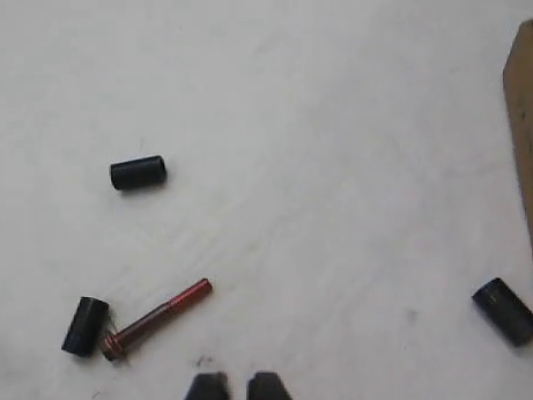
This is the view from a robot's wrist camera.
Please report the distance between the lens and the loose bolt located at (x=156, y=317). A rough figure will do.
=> 32 cm.
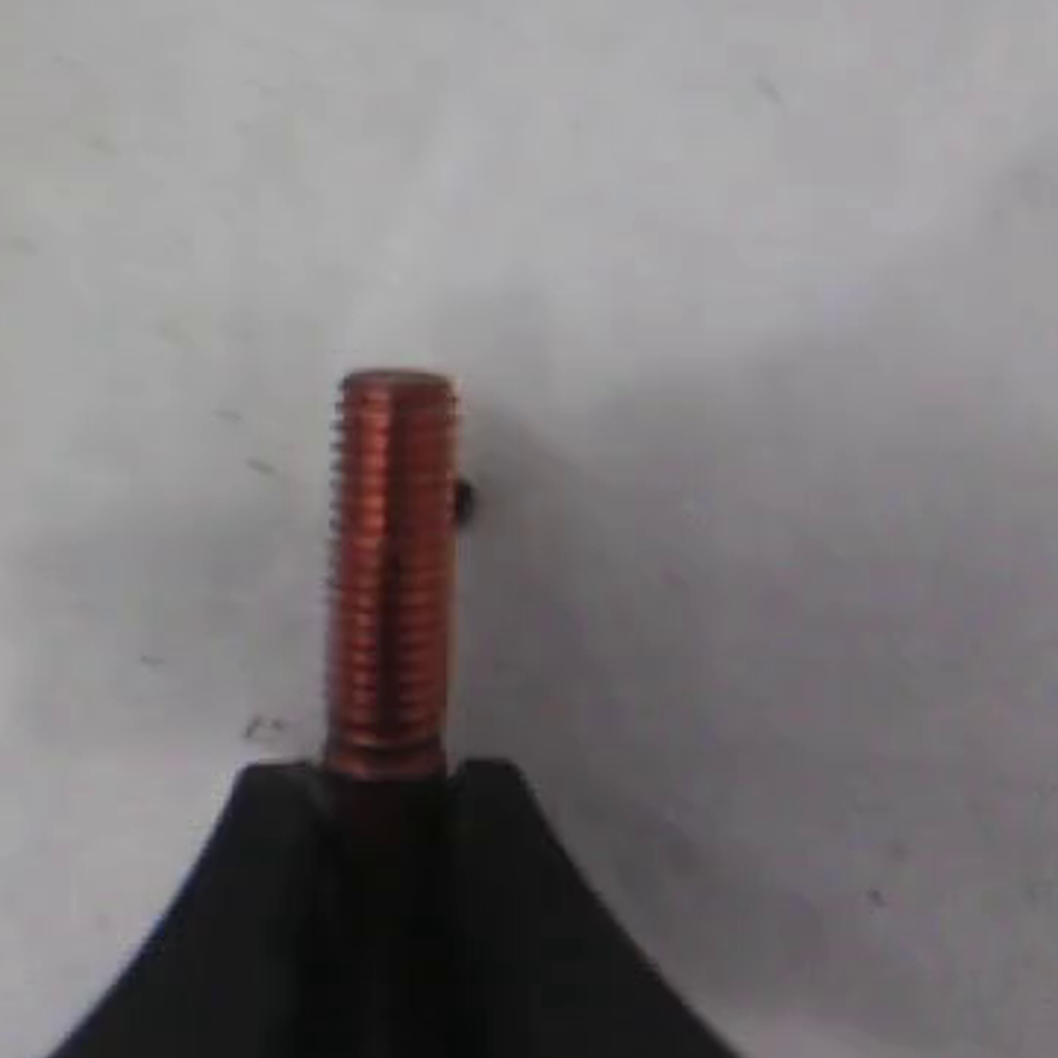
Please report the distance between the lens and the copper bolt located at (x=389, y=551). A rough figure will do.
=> 10 cm.
